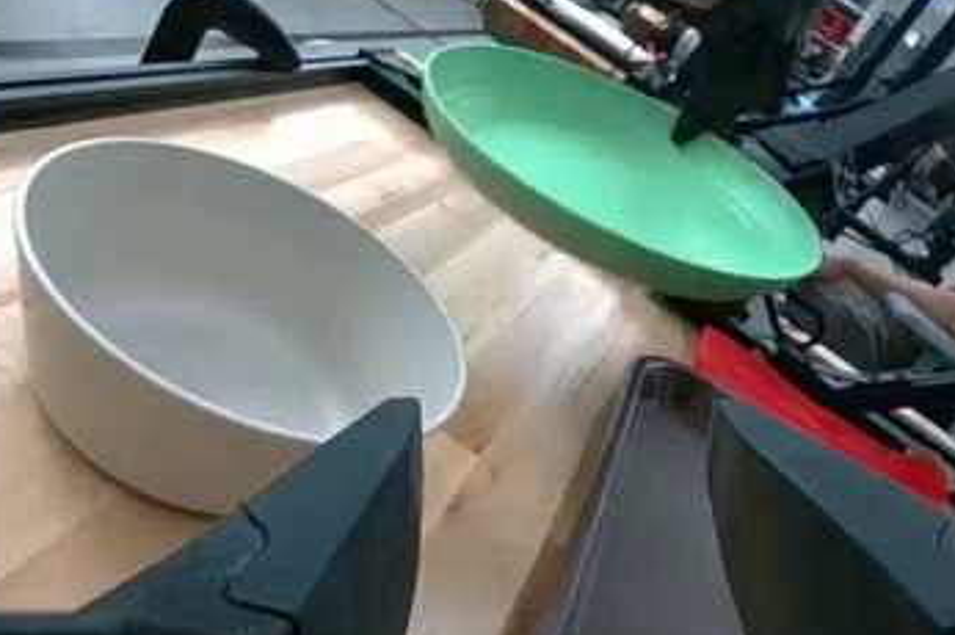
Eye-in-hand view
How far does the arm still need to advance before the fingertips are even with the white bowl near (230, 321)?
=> 26.9 centimetres or so.
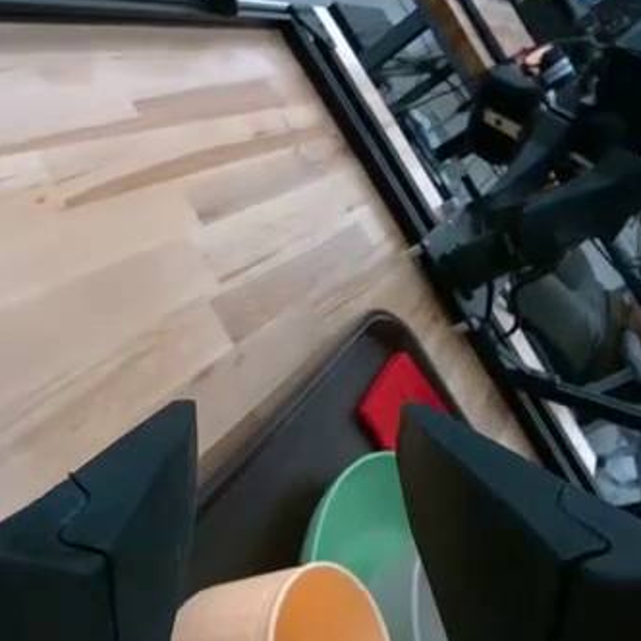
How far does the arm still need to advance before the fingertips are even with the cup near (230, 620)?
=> 12.4 centimetres or so.
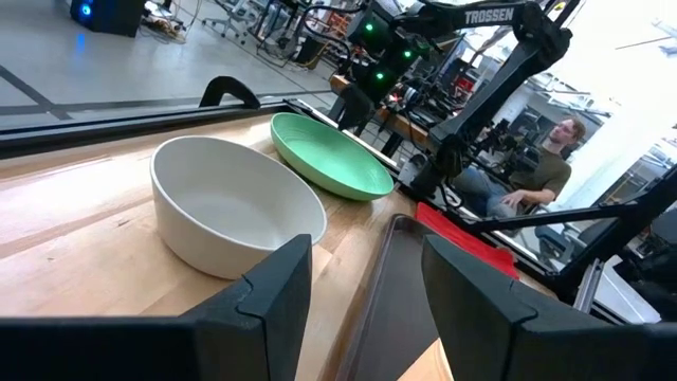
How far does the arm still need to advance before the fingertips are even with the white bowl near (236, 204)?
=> 26.9 centimetres or so.
